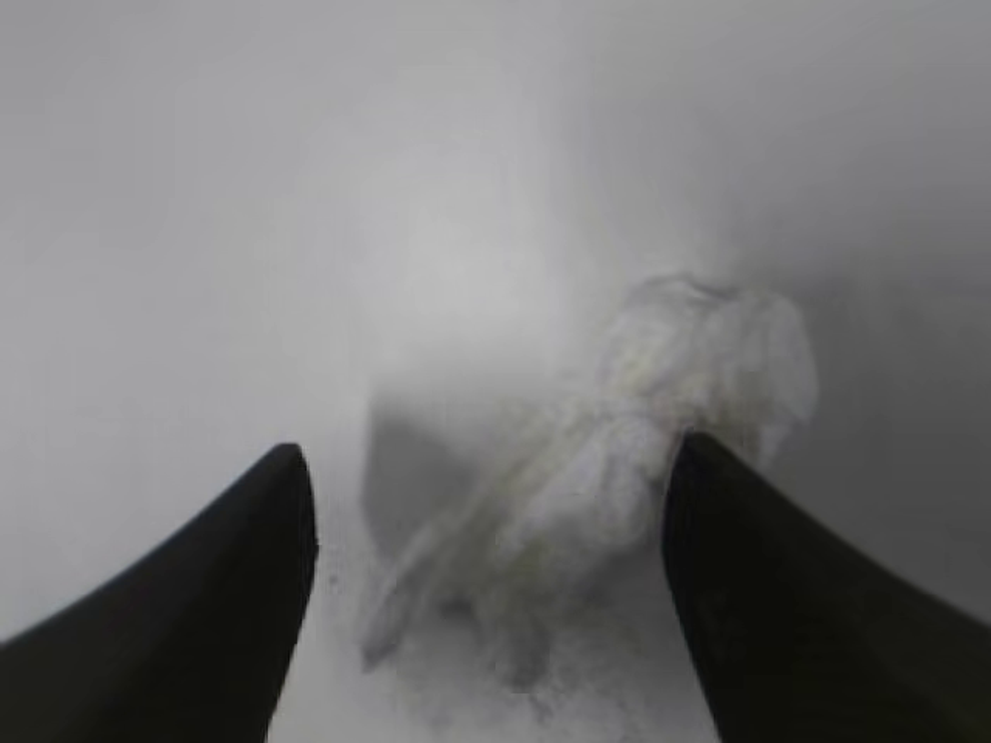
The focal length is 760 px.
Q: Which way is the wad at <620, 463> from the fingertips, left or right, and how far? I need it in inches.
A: right by 0.8
